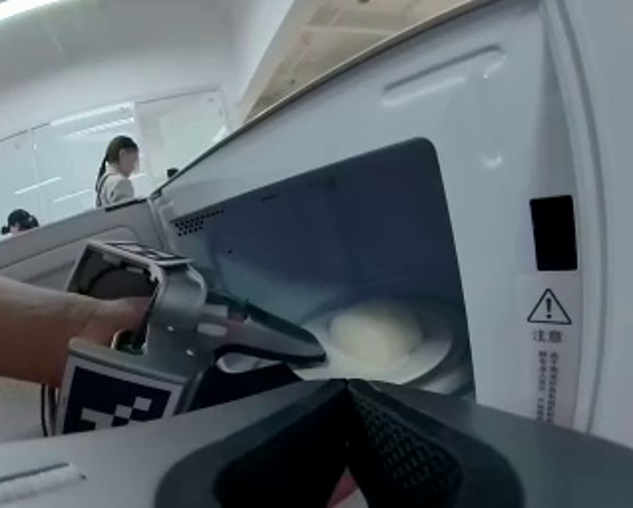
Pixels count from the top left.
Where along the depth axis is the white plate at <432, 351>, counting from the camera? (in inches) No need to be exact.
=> The camera sees the white plate at <432, 351> at a depth of 9 in.
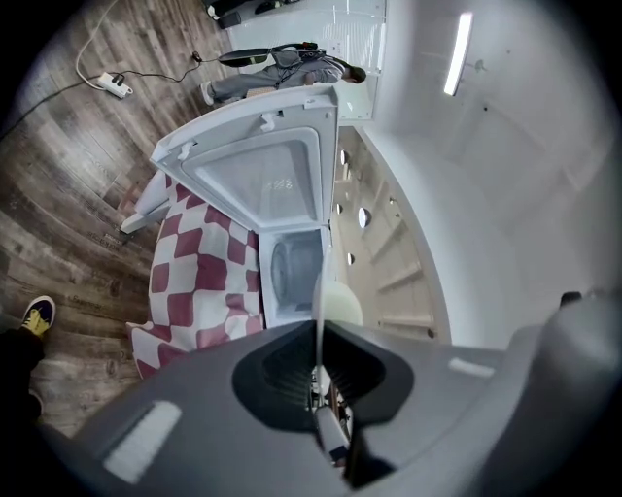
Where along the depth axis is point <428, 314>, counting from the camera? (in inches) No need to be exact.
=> The camera sees point <428, 314> at a depth of 121 in.
